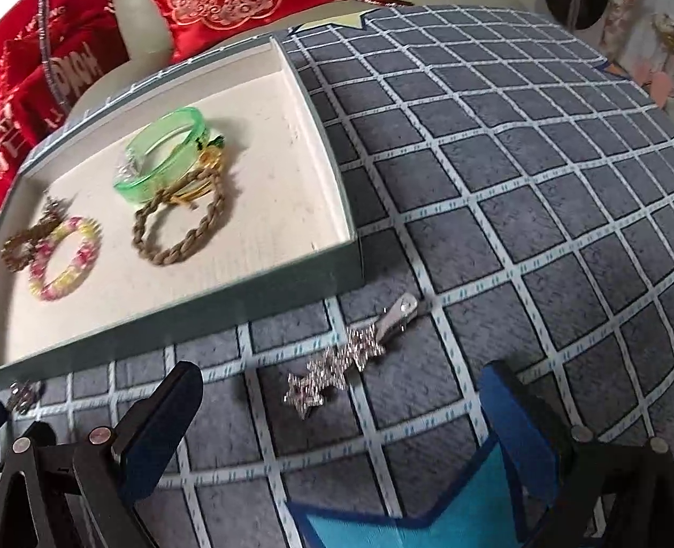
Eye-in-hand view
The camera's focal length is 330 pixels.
From the viewpoint, pixel [329, 74] is farther than pixel [575, 346] by approximately 4.3 inches.
Along the camera's viewing axis, pixel [544, 53] is 8.6 inches out.
The z-distance from the camera to pixel [272, 397] is 4.7 inches.
Comparing pixel [466, 435] with pixel [250, 46], the object at greater depth is pixel [250, 46].
From the look of it, pixel [545, 312] is 4.7 inches from the camera.
